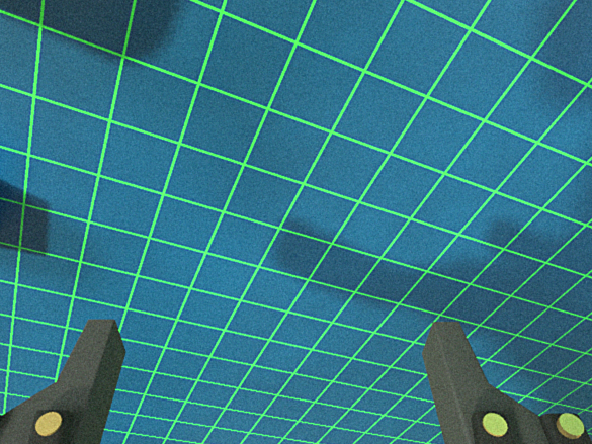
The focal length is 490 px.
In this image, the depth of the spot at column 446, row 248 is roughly 21.6 cm.
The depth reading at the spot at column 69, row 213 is 19.3 cm.
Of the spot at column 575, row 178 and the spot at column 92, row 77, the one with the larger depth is the spot at column 575, row 178.
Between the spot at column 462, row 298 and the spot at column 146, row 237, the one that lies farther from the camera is the spot at column 462, row 298.
